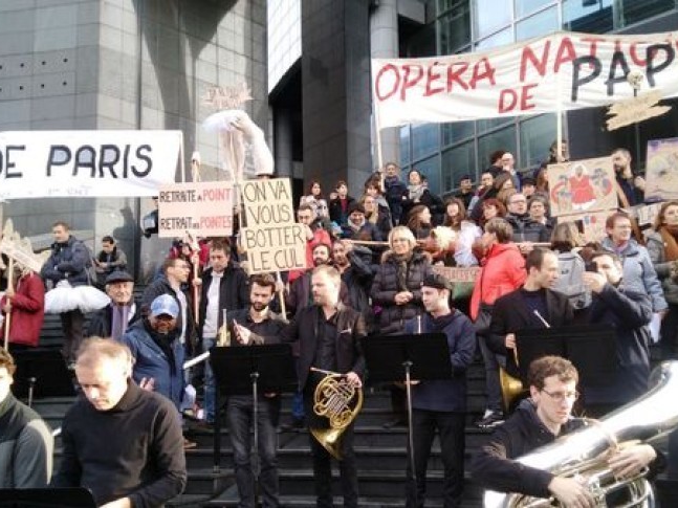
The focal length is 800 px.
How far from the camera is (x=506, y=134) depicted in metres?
23.6

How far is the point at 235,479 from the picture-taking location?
7.95 metres

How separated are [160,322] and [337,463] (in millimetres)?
2288

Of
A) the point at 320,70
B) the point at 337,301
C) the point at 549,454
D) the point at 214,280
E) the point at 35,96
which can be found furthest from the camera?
the point at 320,70

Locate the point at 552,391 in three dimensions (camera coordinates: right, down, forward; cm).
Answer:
(120, 77, 451)

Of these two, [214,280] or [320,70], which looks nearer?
[214,280]

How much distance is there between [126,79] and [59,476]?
15130mm

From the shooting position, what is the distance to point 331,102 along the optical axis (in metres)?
26.8

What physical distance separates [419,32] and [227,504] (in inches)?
923

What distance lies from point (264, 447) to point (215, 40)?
50.1 ft

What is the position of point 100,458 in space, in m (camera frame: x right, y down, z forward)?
(-1.27, 1.09, 4.30)

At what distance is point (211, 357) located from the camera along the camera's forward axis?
7343mm

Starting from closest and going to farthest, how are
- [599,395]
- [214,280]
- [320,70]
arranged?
[599,395], [214,280], [320,70]

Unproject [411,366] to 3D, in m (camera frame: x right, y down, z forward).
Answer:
(0.61, 0.95, 6.80)

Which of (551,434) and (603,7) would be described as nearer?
(551,434)

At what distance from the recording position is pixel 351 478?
7163mm

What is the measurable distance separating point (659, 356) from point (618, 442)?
4181 mm

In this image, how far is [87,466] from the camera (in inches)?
170

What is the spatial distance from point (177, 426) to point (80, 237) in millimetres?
13075

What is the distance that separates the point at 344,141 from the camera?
2580cm

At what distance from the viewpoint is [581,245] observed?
828 cm

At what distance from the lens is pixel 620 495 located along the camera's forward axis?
4500mm

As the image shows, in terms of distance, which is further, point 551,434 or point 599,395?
point 599,395
